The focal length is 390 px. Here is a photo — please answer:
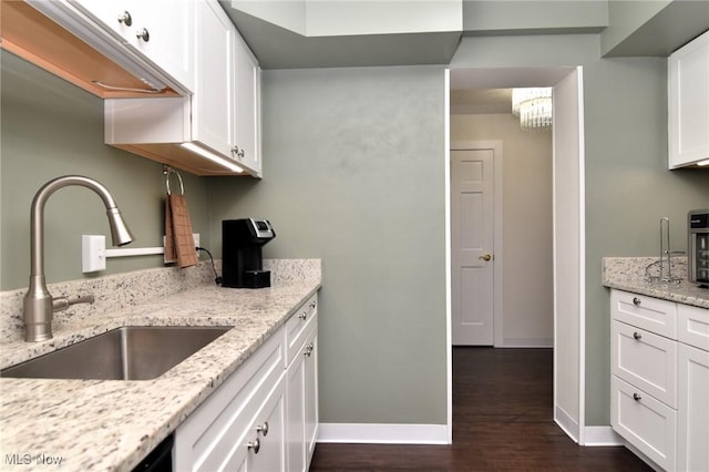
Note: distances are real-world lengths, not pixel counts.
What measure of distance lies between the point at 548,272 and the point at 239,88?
11.1ft

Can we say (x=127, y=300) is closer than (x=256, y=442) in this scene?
No

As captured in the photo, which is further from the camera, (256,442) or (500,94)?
(500,94)

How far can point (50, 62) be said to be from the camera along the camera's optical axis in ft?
3.58

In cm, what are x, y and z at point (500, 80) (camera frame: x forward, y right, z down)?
(226, 85, -91)

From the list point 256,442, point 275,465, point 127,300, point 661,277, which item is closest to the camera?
point 256,442

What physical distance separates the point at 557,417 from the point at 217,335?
7.18 ft

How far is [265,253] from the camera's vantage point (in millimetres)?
2232

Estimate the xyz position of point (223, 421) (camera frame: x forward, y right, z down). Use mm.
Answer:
(807, -274, 387)

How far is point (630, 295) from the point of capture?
1.95 m

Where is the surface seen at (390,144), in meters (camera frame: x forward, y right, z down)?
(2.19, 0.20, -0.52)

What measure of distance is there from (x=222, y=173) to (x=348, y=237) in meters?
0.77

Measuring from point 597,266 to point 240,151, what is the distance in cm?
198

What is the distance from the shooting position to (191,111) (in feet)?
4.39

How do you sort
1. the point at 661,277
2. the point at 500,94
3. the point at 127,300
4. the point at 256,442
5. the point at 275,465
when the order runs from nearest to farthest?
the point at 256,442 → the point at 275,465 → the point at 127,300 → the point at 661,277 → the point at 500,94

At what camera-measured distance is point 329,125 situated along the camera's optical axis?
2.21 meters

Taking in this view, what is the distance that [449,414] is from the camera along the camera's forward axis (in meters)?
2.16

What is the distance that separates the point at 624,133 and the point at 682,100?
0.29 meters

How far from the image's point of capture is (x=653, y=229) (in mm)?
2135

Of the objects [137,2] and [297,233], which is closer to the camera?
[137,2]

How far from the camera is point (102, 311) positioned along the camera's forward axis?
129 cm

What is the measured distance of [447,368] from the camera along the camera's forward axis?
7.15ft

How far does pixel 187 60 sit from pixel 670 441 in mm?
2469
